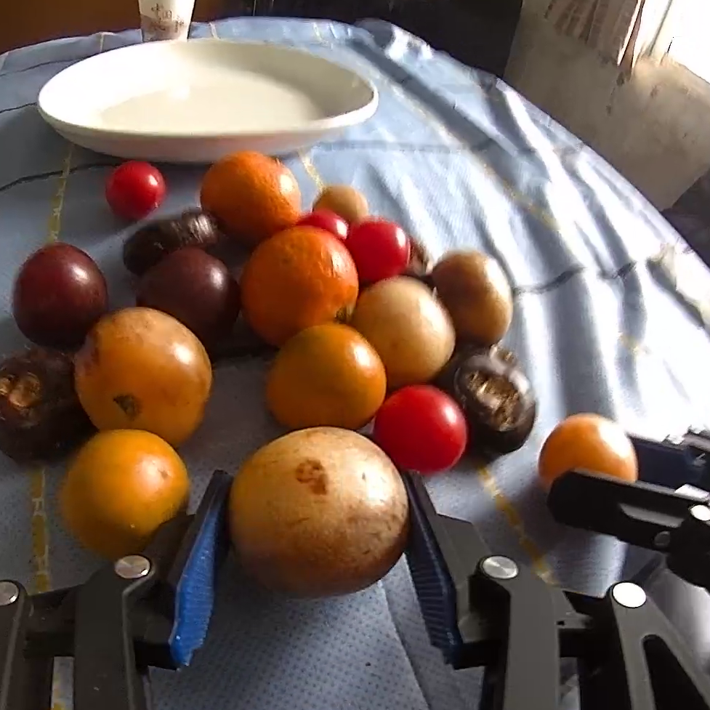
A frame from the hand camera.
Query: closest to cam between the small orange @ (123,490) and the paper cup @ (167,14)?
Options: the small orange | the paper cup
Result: the small orange
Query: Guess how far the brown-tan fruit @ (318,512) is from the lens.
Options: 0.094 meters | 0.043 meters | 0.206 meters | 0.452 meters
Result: 0.094 meters
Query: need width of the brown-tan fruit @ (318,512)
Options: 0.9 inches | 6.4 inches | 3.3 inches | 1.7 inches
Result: 1.7 inches
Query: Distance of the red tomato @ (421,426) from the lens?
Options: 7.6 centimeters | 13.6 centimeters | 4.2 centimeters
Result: 13.6 centimeters
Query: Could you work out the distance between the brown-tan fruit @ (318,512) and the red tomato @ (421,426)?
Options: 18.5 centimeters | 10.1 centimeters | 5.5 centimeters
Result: 5.5 centimeters
